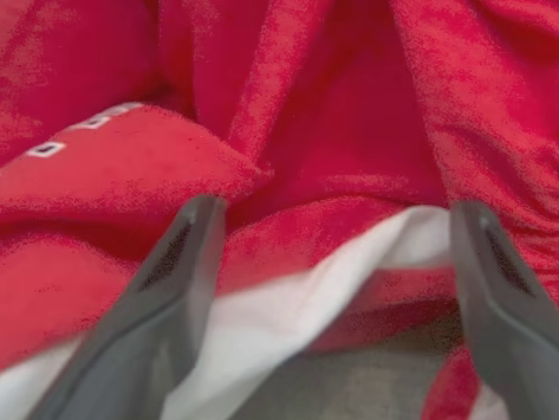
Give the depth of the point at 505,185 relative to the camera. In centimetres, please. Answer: 10.2 centimetres
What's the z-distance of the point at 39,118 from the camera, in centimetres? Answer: 12.5 centimetres
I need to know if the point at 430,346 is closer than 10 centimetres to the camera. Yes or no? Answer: no
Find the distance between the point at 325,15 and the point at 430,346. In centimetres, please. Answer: 8.6 centimetres
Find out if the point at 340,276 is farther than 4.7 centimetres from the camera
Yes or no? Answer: yes
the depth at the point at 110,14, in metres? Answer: 0.126 metres
